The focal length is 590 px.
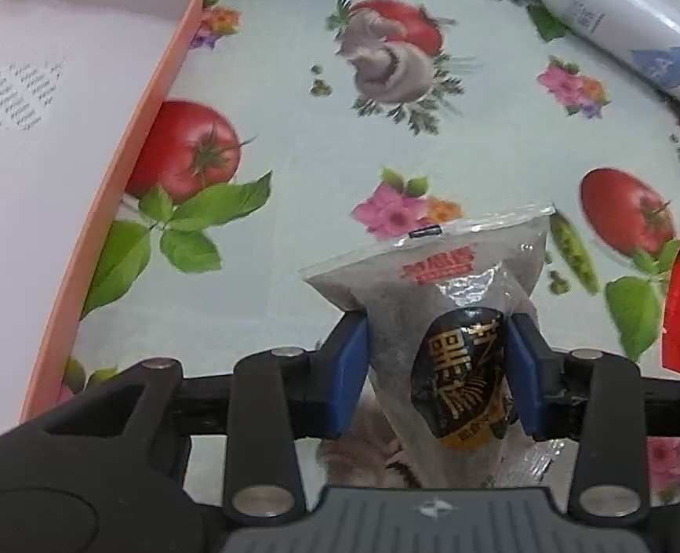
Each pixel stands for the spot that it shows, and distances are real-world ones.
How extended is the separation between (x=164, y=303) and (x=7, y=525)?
18.5cm

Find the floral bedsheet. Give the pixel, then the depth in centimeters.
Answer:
(298, 73), 32.3 centimeters

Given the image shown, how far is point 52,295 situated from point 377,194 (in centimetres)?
16.2

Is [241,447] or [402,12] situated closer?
[241,447]

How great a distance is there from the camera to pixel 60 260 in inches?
9.35

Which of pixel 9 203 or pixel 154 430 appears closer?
pixel 154 430

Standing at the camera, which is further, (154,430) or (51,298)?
(51,298)

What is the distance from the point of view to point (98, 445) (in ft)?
0.24

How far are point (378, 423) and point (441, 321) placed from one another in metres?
0.10

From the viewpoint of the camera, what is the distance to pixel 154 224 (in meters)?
0.26

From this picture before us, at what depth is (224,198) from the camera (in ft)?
0.89

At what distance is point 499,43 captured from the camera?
1.219 ft

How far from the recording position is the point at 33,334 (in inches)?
8.62

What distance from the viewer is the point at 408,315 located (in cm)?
14.7

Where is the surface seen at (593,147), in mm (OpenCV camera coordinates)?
(159, -80, 339)

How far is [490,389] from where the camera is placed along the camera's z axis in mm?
139

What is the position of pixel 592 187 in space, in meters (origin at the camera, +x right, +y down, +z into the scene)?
(0.148, -0.050, 0.320)

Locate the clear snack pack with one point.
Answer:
(449, 323)

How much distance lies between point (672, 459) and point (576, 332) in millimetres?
80
